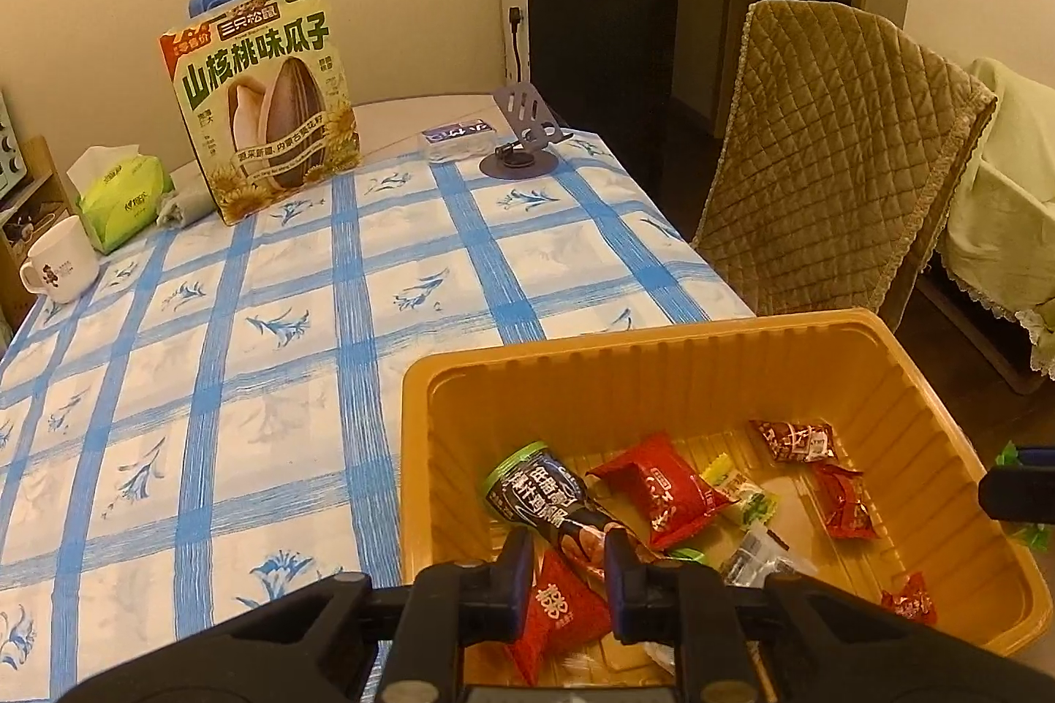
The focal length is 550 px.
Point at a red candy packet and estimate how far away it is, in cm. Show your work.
Location: (651, 473)
Edge pixels: (628, 449), (697, 532)
Apparent span = sqrt((697 - 628)^2 + (532 - 449)^2) = 108 px
True span: about 5.4 cm
Depth = focal length * true span / apparent span = 550 * 5.4 / 108 = 27.5 cm
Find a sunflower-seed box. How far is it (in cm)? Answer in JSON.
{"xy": [257, 77], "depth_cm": 43.1}
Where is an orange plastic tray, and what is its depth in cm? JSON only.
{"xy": [591, 397], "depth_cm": 28.6}
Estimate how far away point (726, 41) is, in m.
2.181
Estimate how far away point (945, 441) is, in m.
0.236
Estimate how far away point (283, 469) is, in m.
0.299
